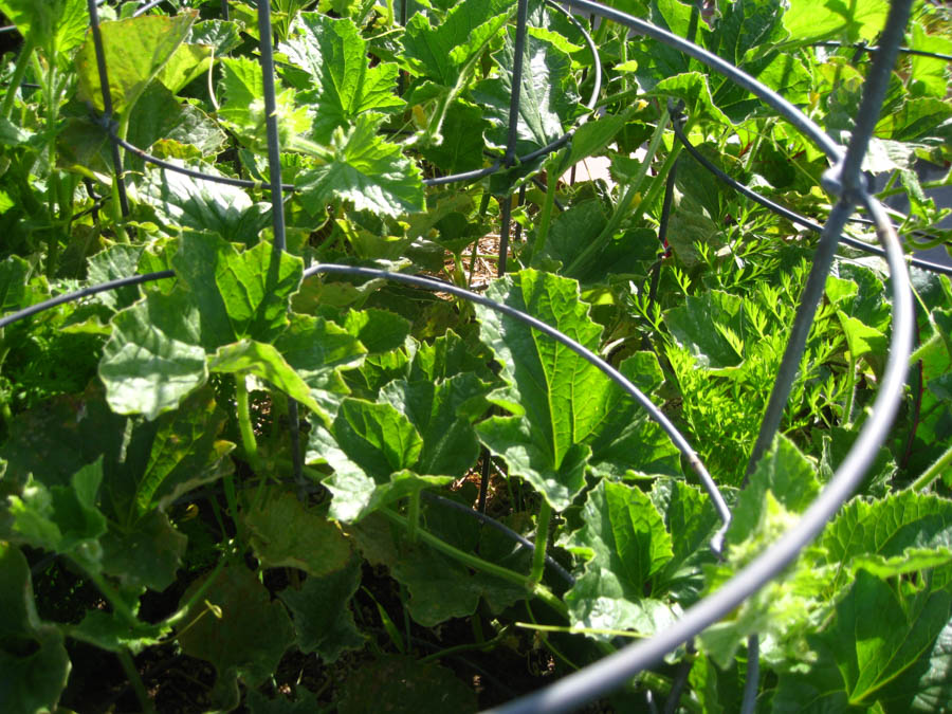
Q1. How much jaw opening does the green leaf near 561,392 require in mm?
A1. 114 mm.

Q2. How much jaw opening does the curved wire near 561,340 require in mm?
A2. 4 mm.

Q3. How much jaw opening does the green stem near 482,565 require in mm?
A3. 7 mm.

